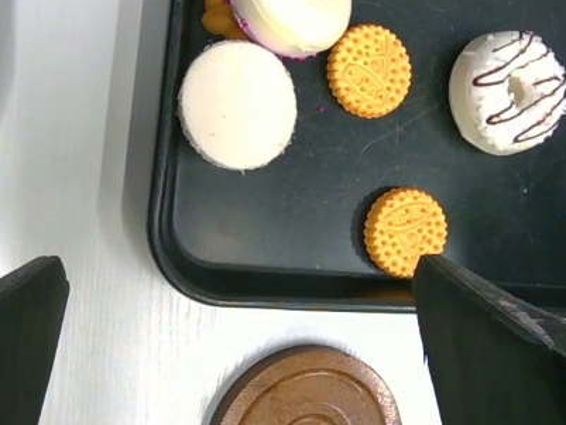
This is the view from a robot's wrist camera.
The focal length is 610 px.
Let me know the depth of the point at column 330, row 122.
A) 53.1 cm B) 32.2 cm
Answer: B
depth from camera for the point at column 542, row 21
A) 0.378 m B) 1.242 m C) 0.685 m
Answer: A
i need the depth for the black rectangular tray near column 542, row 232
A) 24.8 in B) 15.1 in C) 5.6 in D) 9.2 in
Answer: B
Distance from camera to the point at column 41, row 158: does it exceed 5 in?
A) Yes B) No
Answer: A
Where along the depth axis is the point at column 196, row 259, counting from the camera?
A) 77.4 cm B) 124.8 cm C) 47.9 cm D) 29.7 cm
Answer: D
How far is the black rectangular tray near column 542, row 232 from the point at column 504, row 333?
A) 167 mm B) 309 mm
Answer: B
